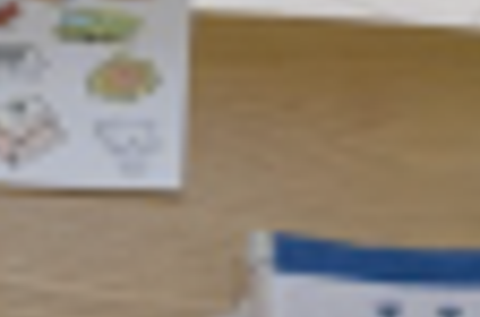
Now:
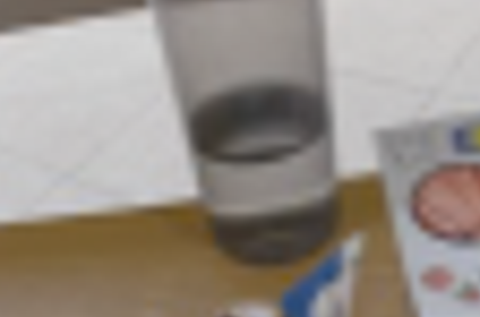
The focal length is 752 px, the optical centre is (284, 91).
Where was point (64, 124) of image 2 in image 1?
out of view
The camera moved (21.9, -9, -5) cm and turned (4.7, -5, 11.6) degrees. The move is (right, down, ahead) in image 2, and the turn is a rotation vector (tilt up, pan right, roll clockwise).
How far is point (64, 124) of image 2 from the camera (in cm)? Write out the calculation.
Same point in image 1: out of view, so can't triangulate
Depth ≈ 214.2 cm
